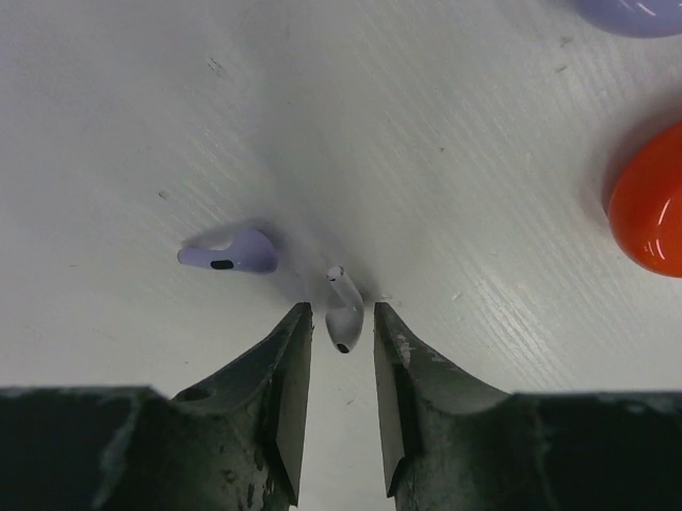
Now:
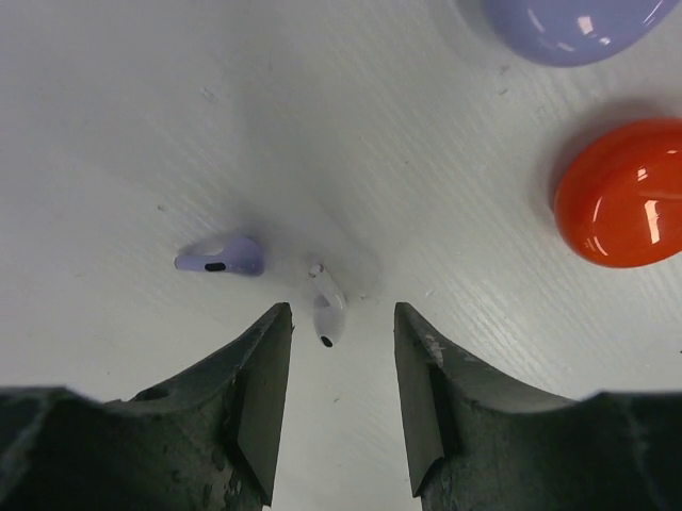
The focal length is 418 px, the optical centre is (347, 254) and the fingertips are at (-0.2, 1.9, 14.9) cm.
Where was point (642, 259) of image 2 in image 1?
out of view
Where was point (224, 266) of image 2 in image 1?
[231, 264]
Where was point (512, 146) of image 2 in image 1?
[565, 133]
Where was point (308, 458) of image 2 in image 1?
[319, 458]
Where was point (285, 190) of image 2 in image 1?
[301, 179]
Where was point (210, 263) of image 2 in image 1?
[216, 260]
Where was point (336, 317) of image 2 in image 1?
[352, 319]
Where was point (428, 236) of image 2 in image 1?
[461, 234]
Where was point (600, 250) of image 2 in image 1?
[659, 255]
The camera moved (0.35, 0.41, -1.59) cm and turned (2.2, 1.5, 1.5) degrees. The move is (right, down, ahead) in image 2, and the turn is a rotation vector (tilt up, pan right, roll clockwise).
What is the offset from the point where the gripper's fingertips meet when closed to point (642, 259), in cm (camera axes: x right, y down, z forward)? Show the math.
In image 1: out of view, so can't triangulate
Estimated depth ≈ 13.3 cm
Right of the camera = (x − centre x) × depth / focal length = (642 − 347) × 13.3 / 418 = 9.4 cm
Down from the camera = (y − centre y) × depth / focal length = (259 − 254) × 13.3 / 418 = 0.2 cm
Offset = (right, down, depth) − fingertips = (9.4, 0.2, 13.3) − (-0.2, 1.9, 14.9) = (9.6, -1.7, -1.6) cm
Is that point where the fingertips would close? no
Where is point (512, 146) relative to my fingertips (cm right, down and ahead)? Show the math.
In image 1: (565, 133)
Lens distortion: small
Without the rotation = (565, 133) rotated by (-2.2, -1.5, -1.5) degrees = (546, 146)
Parallax in x = 546 − 512 = 34 px
Pixels from centre = 546 − 347 = 199 px
Depth = (focal length × move right − pixels from centre × move ahead) / parallax = (418 × 0.35 − 199 × (-1.59)) / 34 = (146.3 − (-316.41)) / 34 = 462.71 / 34 = 13.6 cm
Right of the camera = (x − centre x) × depth / focal length = (512 − 347) × 13.6 / 418 = 5.4 cm
Down from the camera = (y − centre y) × depth / focal length = (146 − 254) × 13.6 / 418 = -3.5 cm
Offset = (right, down, depth) − fingertips = (5.4, -3.5, 13.6) − (-0.2, 1.9, 14.9) = (5.6, -5.4, -1.3) cm
Is that point where the fingertips would close? no
